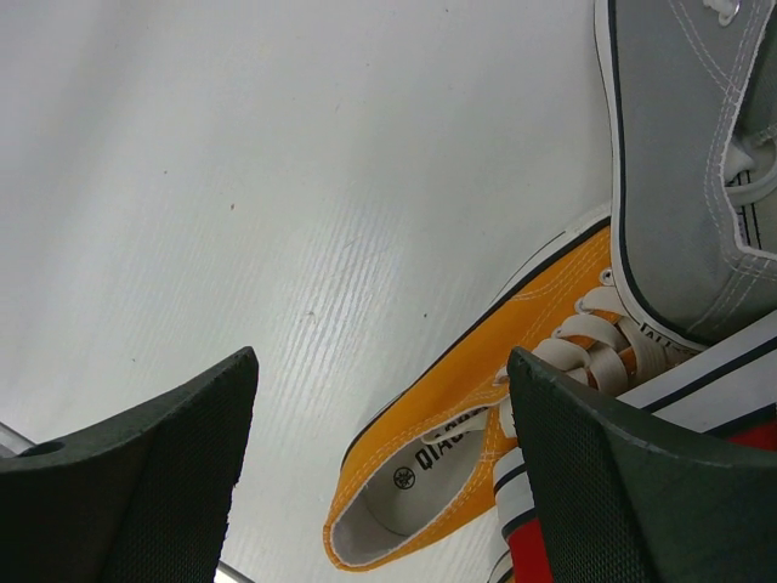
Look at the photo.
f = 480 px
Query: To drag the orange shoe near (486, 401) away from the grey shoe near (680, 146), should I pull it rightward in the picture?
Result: no
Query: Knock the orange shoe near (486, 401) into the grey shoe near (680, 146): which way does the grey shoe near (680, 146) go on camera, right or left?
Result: right
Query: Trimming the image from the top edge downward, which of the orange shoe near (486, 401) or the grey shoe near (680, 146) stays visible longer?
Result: the orange shoe
